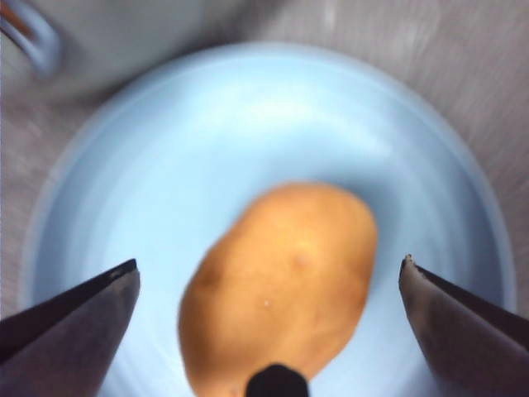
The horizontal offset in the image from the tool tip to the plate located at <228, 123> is 0.8 in to the left.
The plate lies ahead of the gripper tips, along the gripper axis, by 2.8 in.
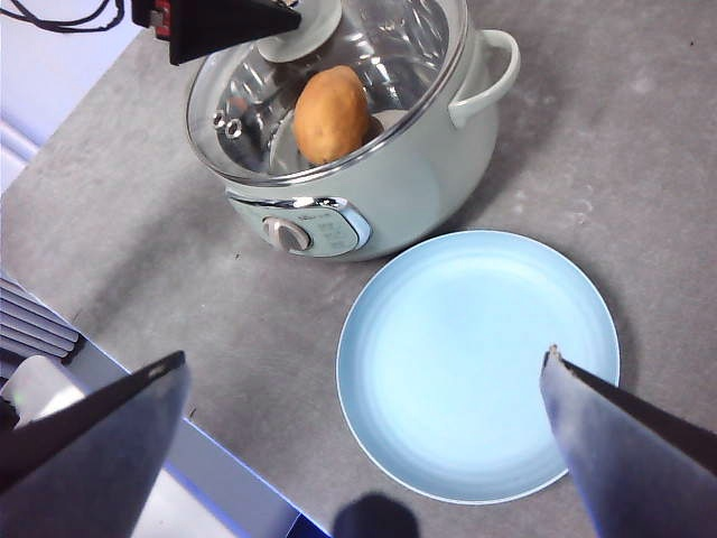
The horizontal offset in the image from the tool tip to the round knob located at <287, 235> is 2.4 in to the left.
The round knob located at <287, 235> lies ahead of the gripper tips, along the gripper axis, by 10.2 in.
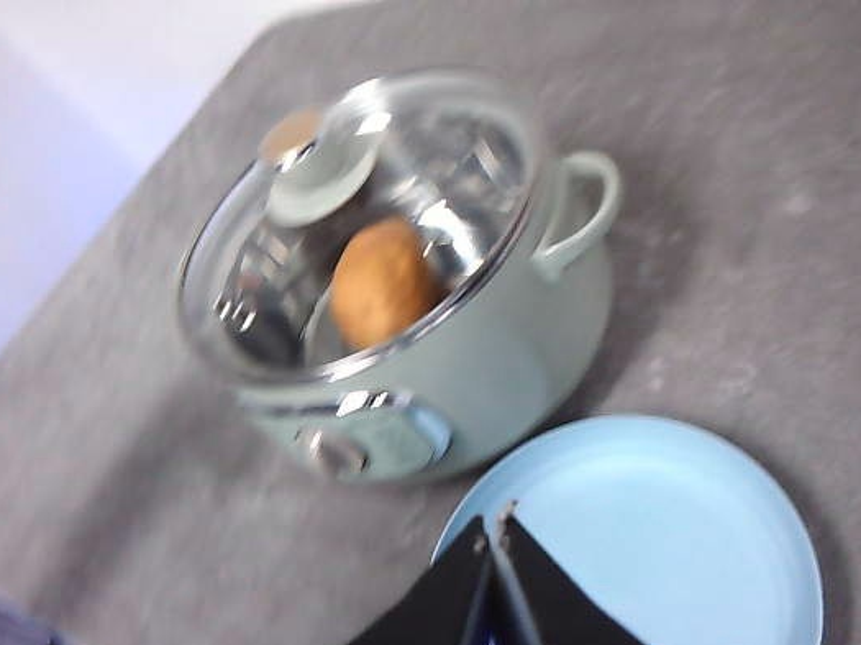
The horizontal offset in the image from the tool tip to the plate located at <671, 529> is 3.7 in to the right.
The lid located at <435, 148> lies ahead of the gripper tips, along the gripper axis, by 15.3 in.
